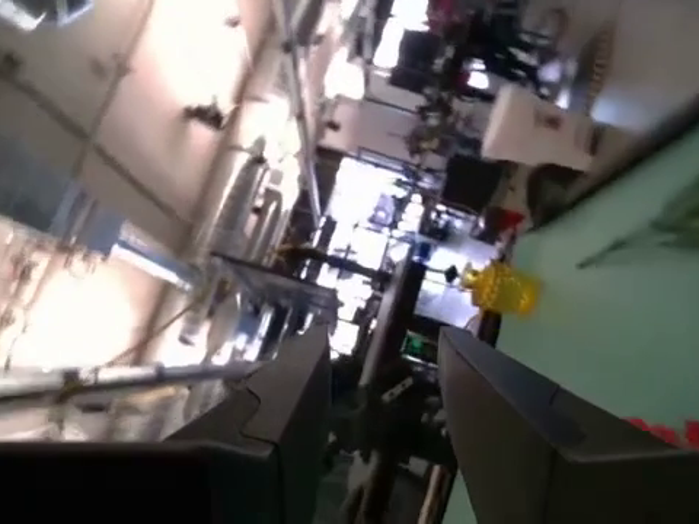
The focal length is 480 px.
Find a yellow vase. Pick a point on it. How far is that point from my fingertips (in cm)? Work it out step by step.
Where the fingertips would meet: pixel (389, 344), depth: about 10.9 cm
Yellow vase: pixel (503, 286), depth: about 66.0 cm
Ahead = object depth - fingertip depth = 66.0 - 10.9 = 55.1 cm
Right of the fingertips: about 21.2 cm
Down from the fingertips: about 1.3 cm
Distance = sqrt(ahead^2 + right^2 + down^2) = sqrt(55.1^2 + 21.2^2 + 1.3^2) = 59.1 cm
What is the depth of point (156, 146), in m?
3.625
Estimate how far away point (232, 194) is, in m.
4.776
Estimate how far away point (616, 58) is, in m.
3.040
